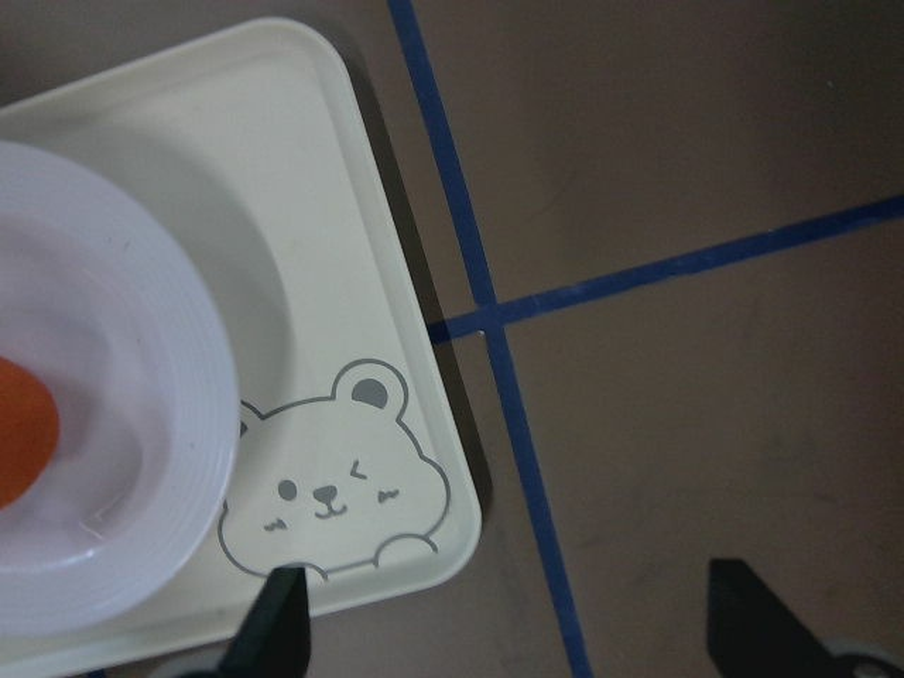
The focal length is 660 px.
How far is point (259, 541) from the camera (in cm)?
31.8
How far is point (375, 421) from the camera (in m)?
0.307
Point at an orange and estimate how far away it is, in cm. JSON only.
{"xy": [21, 431], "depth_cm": 28.8}
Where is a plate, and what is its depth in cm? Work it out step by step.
Pixel: (126, 411)
Edges: (119, 189), (119, 613)
Span in the image = 613 - 189 = 424 px
True span: about 20.4 cm
Distance = focal length * true span / span in the image = 660 * 20.4 / 424 = 31.8 cm
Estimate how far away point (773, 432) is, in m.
0.299
